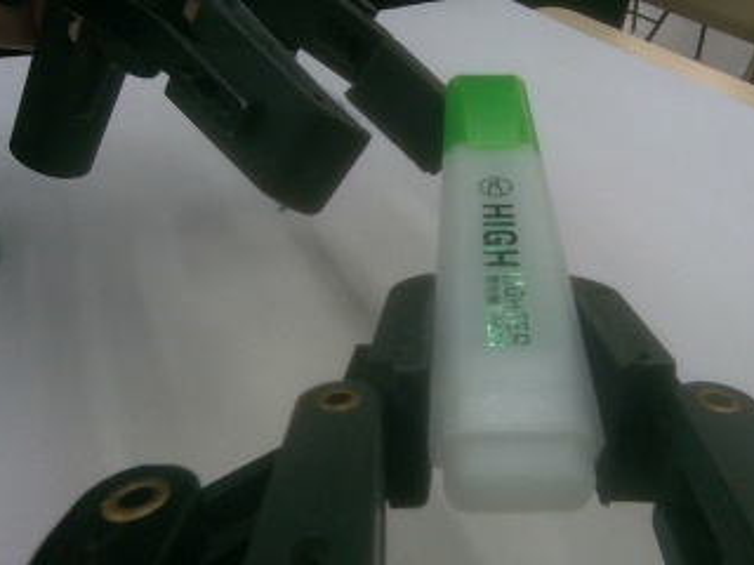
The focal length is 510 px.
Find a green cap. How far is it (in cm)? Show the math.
Pixel: (486, 111)
Edges: (446, 113), (528, 113)
Size in the image = 528 − 446 = 82 px
True size ≈ 1.9 cm
Distance = focal length × true size ÷ size in the image = 510 × 1.9 ÷ 82 = 11.8 cm
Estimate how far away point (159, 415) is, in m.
0.18
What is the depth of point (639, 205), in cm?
27.9
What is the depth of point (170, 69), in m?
0.10
